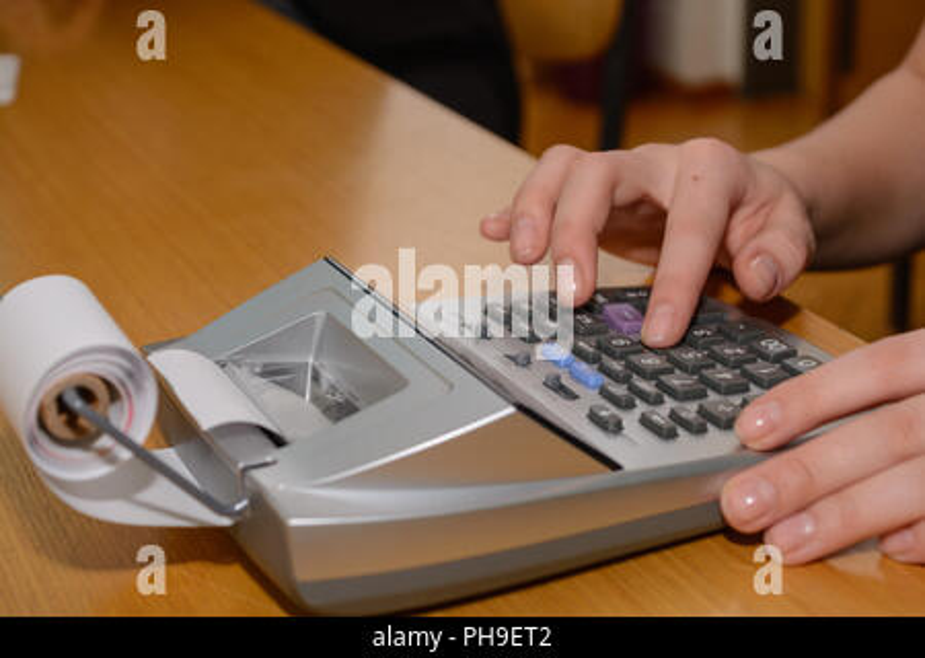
<question>which is deeper pixel x=586, y=233 or the printing calculator
(a) pixel x=586, y=233 (b) the printing calculator</question>
<answer>a</answer>
<question>which is deeper pixel x=687, y=175 or pixel x=849, y=377
(a) pixel x=849, y=377 (b) pixel x=687, y=175</question>
<answer>b</answer>
<question>what depth is pixel x=109, y=416 at
(a) 349 millimetres (b) 2944 millimetres (c) 1446 millimetres (d) 710 millimetres</question>
<answer>d</answer>
<question>Let me check the distance from pixel x=687, y=175 to the printing calculator at x=467, y=439.
(a) 256 millimetres (b) 411 millimetres (c) 660 millimetres</question>
<answer>a</answer>
